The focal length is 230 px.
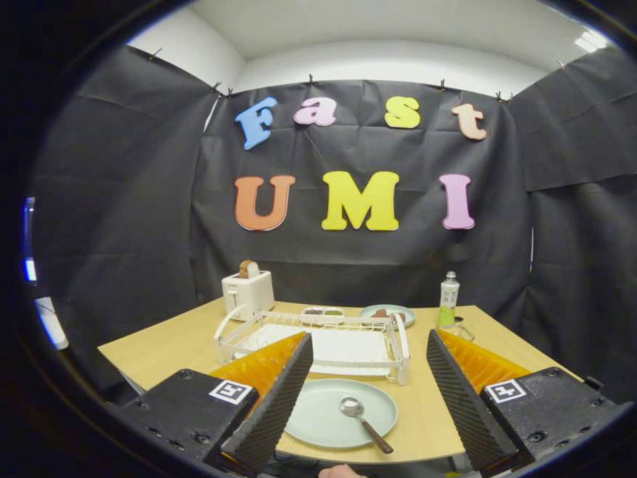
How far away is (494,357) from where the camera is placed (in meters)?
0.076

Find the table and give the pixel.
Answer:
(177, 345)

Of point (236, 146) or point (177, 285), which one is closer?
point (177, 285)

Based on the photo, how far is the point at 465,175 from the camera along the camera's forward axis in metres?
0.906

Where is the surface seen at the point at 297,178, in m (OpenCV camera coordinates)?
(-0.109, -0.326, 1.077)

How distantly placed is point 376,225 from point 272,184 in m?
0.550

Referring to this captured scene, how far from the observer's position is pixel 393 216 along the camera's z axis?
3.242ft

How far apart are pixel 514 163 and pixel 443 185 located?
464 mm

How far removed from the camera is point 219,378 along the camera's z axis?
0.076 meters

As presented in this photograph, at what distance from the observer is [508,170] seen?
0.838 meters

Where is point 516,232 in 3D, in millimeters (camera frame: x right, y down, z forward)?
(930, -44, 814)

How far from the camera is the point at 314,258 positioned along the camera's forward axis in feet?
3.442

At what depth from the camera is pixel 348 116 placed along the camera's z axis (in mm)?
1051

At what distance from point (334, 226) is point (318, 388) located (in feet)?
2.591

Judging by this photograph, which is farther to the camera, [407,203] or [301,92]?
[301,92]

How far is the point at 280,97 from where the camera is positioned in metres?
1.119

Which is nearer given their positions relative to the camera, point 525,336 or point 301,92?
point 525,336

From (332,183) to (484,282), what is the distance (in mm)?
908
